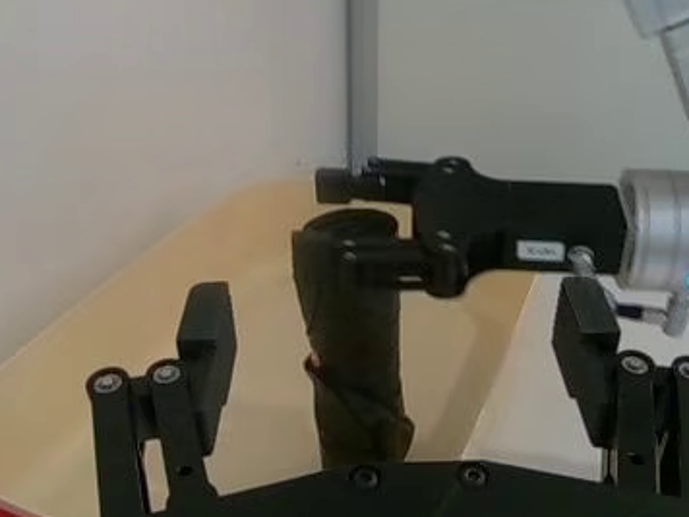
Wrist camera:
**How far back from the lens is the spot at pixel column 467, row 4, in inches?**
28.9 inches

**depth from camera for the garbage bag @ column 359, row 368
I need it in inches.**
15.1 inches

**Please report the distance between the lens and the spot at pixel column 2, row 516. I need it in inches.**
13.5 inches

